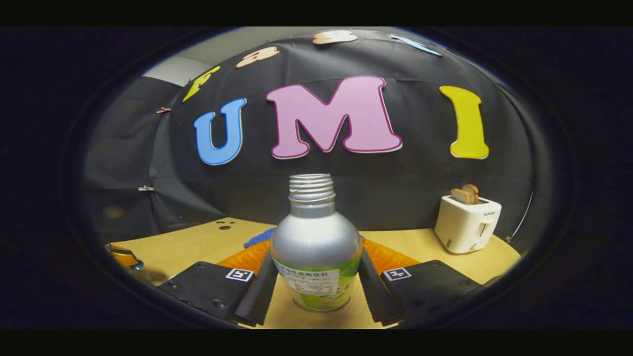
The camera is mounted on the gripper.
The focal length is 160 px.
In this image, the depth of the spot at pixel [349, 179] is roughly 452 mm.
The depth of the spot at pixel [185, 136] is 571 mm.
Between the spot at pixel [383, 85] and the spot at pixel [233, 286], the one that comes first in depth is the spot at pixel [233, 286].
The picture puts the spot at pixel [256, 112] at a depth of 461 mm.
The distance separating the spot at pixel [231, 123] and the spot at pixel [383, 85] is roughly 527 mm.
